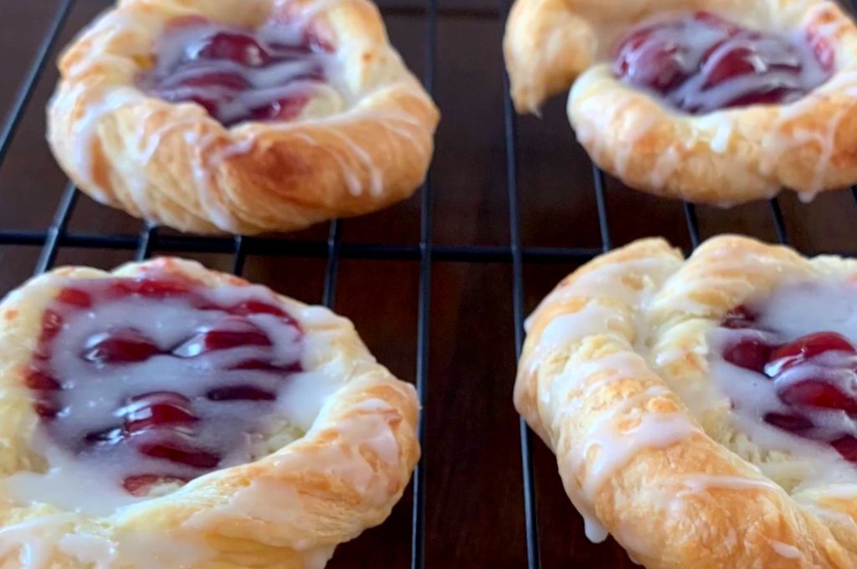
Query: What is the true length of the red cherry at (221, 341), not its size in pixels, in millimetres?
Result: 18 millimetres.
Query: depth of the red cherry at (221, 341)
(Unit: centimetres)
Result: That's 30.3 centimetres.
